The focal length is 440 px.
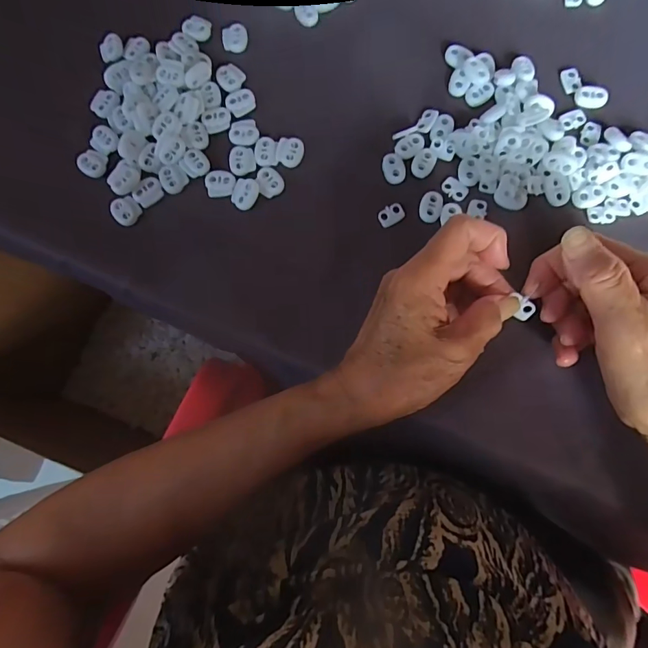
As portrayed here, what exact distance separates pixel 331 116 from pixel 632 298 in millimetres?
234

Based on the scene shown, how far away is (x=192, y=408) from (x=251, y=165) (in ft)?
0.604

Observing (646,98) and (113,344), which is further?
(113,344)

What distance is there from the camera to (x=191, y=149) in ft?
1.064

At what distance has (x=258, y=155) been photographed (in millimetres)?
323

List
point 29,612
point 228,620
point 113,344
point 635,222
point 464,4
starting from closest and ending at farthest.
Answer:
point 29,612, point 228,620, point 635,222, point 464,4, point 113,344

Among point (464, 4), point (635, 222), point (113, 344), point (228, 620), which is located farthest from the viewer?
point (113, 344)

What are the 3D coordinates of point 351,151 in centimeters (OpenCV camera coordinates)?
(2.0, -12.7, 32.0)

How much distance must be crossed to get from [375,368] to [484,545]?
142mm

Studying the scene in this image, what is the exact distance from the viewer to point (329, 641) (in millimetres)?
203

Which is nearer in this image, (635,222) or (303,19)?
(635,222)

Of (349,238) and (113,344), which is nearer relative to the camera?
(349,238)

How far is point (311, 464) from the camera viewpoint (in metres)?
0.331

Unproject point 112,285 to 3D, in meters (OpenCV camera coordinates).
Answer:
(-0.157, -0.028, 0.323)

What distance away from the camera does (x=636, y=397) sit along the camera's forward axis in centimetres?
21.0

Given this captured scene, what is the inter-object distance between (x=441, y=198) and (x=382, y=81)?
0.342 ft

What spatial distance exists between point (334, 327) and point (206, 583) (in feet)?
0.638

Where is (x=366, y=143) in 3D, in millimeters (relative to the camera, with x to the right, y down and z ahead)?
(31, -133, 321)

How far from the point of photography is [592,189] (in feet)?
0.999

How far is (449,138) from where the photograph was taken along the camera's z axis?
314 millimetres

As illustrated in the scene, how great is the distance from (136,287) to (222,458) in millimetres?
156

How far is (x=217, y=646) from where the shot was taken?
23.1 cm

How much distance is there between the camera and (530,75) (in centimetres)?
32.0
